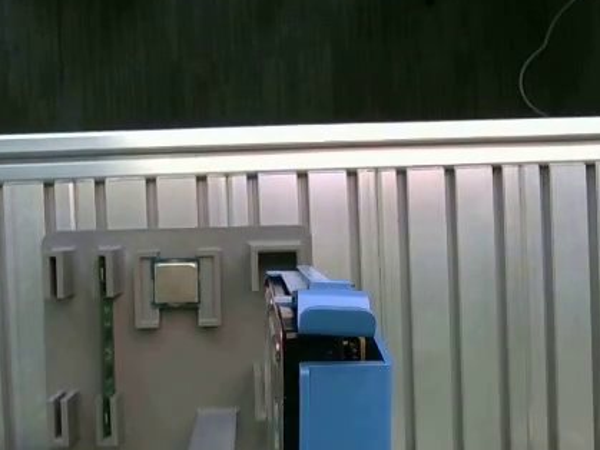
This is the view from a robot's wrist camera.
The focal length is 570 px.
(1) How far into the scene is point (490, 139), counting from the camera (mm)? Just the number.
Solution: 465
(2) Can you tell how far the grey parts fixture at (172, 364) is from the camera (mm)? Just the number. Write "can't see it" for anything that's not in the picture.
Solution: 431
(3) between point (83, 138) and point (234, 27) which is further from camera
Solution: point (234, 27)
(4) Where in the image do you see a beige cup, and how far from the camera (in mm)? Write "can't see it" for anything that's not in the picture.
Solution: can't see it
